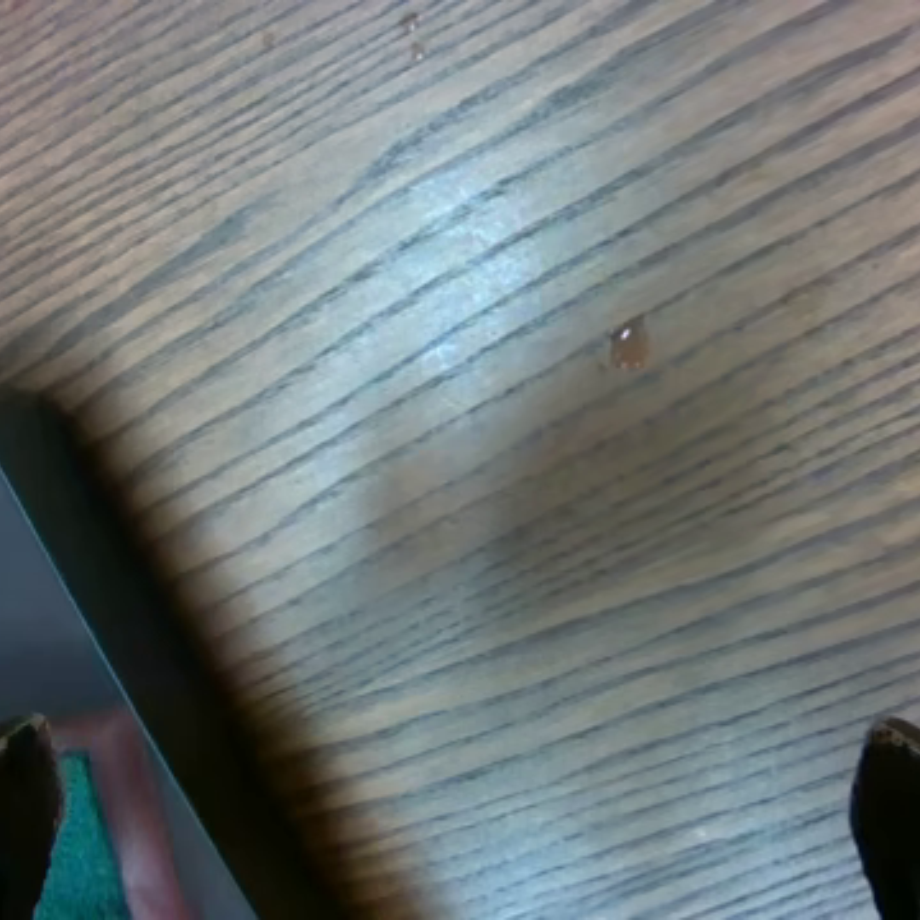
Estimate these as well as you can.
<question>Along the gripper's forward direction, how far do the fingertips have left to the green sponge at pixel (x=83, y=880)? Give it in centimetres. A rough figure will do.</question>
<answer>8 cm.</answer>
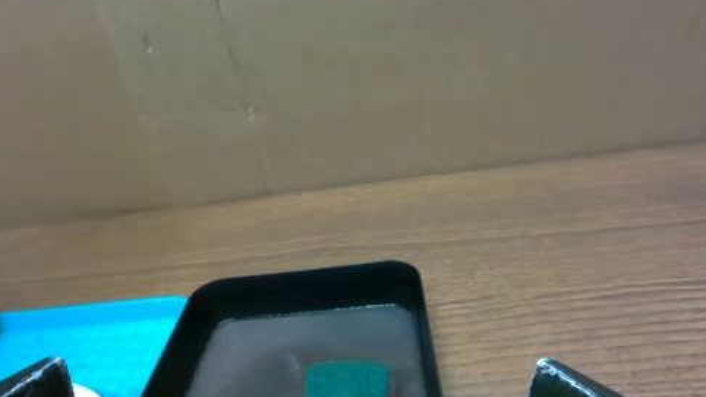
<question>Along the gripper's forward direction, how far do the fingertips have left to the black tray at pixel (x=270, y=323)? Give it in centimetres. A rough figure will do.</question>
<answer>25 cm.</answer>
